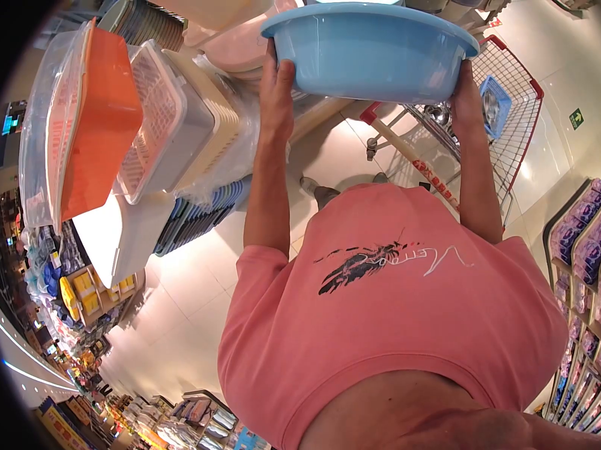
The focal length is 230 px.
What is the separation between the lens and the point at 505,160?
0.580m

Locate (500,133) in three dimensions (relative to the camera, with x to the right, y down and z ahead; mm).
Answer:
(891, -441, 690)

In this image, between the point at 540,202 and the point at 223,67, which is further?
the point at 540,202

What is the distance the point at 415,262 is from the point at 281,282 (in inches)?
7.01

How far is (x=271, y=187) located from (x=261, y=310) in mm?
182

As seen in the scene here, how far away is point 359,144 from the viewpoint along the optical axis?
4.474 feet

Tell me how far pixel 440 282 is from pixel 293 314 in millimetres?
163

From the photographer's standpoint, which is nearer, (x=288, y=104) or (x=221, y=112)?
(x=288, y=104)

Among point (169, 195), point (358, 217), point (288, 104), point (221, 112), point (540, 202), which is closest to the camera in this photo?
point (288, 104)

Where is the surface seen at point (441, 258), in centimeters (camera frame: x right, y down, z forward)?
(16.6, 4.0, 23.3)

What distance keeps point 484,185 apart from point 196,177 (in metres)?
0.789

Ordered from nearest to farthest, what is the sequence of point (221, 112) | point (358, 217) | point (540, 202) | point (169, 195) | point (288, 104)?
point (288, 104) < point (358, 217) < point (221, 112) < point (169, 195) < point (540, 202)

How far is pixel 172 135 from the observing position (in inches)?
15.95

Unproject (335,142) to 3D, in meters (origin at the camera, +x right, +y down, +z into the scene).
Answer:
(0.216, -0.527, 1.395)

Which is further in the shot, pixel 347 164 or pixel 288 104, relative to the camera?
pixel 347 164

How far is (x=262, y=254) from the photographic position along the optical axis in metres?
0.383

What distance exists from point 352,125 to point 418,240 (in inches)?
49.71

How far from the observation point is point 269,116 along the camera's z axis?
0.283 meters

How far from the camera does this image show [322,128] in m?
1.367

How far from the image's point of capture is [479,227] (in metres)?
0.305

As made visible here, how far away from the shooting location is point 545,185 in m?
0.997

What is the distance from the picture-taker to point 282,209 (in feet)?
1.272

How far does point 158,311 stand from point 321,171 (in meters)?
2.448
